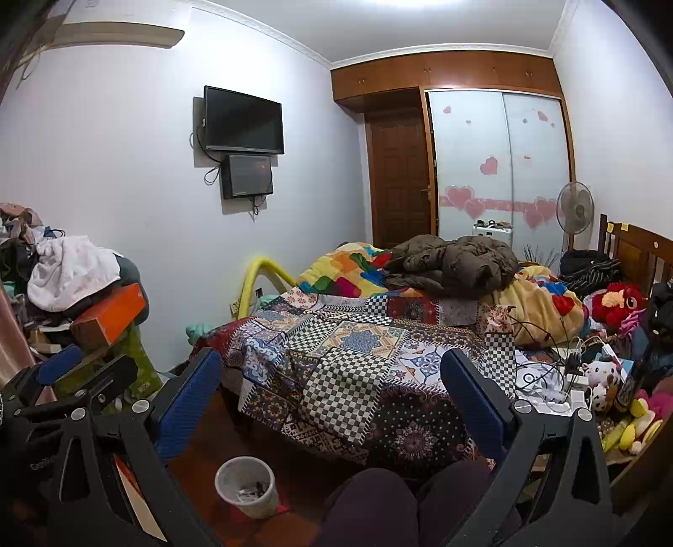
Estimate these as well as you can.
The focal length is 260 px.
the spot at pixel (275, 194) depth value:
191.3 cm
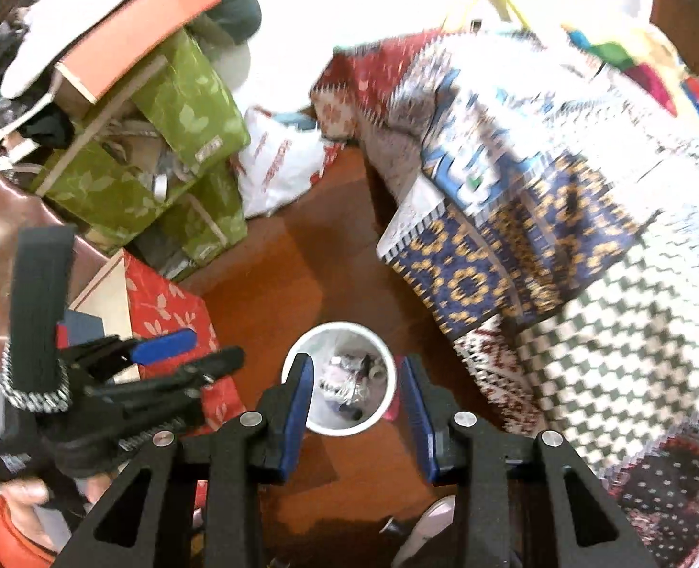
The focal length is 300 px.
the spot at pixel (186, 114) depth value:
40.1 cm
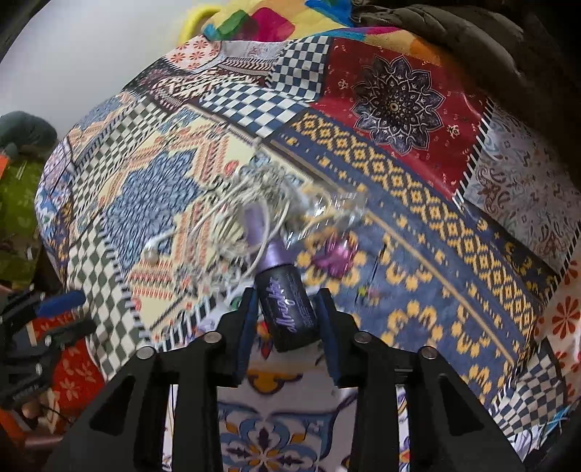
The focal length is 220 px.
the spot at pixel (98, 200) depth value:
21.4 cm
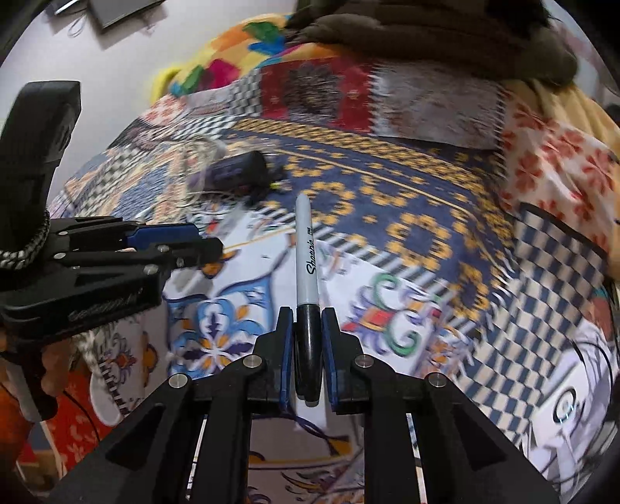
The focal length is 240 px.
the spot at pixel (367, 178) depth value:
17.2 cm
